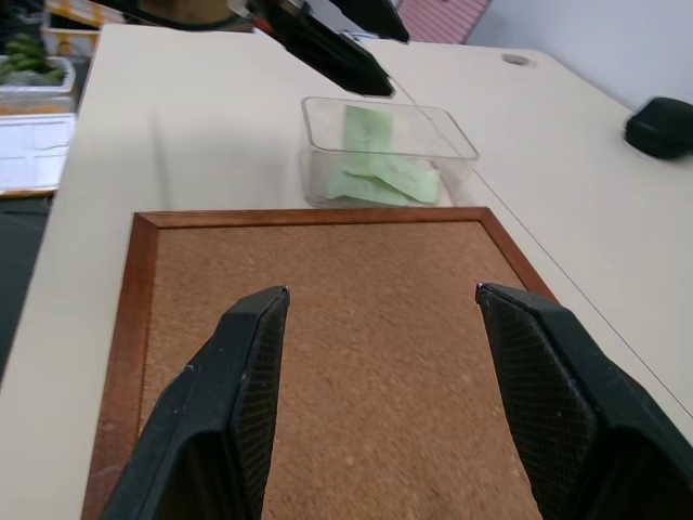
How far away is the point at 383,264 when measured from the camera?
1.009ft

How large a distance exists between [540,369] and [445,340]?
200 mm

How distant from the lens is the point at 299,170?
15.82 inches

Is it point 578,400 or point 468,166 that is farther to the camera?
point 468,166

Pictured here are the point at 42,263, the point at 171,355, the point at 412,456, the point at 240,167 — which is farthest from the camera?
the point at 240,167

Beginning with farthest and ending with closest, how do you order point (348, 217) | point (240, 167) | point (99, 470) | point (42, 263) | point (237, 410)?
point (240, 167) → point (348, 217) → point (42, 263) → point (99, 470) → point (237, 410)

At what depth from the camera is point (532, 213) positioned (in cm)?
40.4

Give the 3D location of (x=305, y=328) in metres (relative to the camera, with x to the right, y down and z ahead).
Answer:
(-0.021, 0.041, 0.256)

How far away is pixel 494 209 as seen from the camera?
0.400 m

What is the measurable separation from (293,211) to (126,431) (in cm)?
19.3

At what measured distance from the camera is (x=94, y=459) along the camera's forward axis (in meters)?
0.187

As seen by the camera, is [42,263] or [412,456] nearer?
[412,456]

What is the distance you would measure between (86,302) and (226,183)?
0.515 ft

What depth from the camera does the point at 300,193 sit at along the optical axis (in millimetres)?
376

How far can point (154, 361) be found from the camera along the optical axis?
22.6cm

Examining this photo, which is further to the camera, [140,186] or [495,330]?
[140,186]

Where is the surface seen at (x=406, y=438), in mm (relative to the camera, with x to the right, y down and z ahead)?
(33, 90, 215)

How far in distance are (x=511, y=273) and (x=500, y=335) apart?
0.824 feet

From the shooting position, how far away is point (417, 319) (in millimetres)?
274

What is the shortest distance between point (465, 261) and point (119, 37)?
22.07 inches

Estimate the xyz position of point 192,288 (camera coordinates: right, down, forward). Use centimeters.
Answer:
(-9.3, 1.8, 26.7)

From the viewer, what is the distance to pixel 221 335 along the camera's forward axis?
7.3cm
